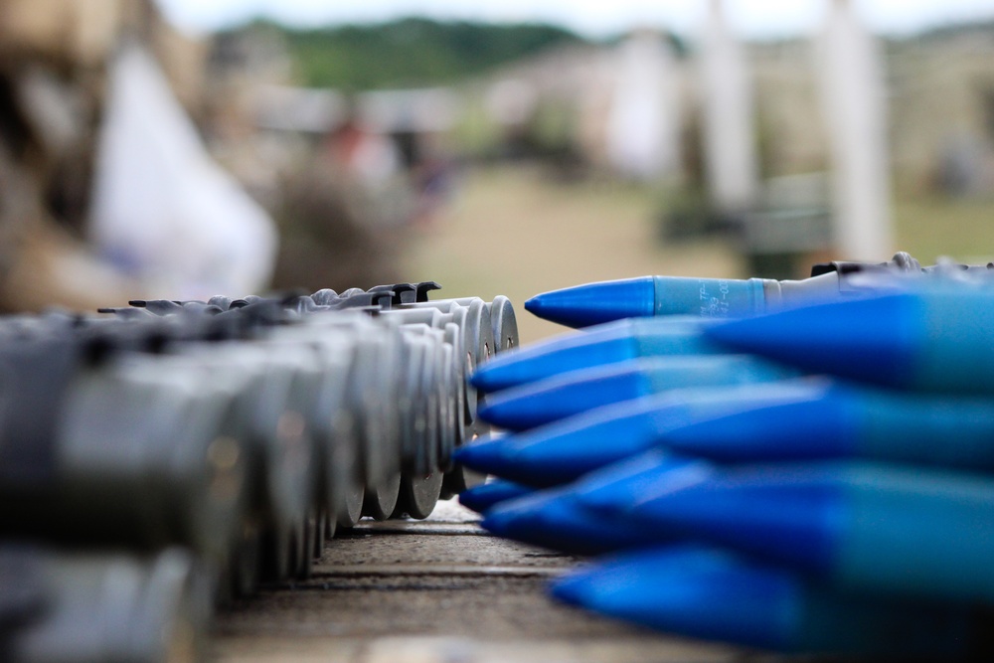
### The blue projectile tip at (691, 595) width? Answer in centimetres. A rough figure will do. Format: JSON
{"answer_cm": 2}

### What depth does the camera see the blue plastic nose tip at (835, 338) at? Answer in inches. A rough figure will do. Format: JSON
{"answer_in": 15}

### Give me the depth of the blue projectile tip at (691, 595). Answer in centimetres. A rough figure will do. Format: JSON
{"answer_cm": 39}

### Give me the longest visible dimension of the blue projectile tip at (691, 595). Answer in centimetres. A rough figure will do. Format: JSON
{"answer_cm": 6}

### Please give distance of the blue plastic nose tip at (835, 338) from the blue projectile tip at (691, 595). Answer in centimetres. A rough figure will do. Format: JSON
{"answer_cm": 7}

